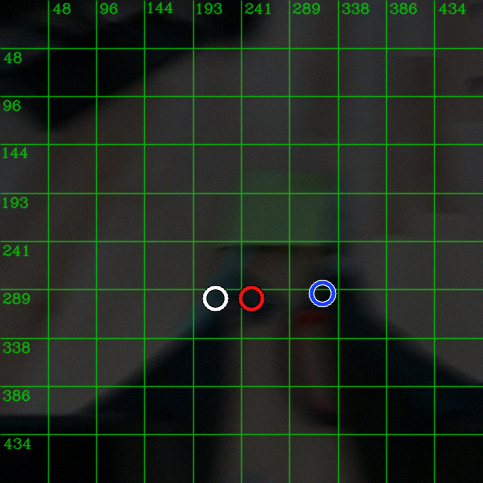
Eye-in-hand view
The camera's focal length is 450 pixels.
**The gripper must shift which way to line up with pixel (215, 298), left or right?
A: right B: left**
B

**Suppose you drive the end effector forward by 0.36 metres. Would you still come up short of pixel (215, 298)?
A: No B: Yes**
A

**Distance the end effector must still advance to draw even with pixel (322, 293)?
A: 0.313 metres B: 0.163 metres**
B

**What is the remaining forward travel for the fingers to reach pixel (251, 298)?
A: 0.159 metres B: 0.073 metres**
A

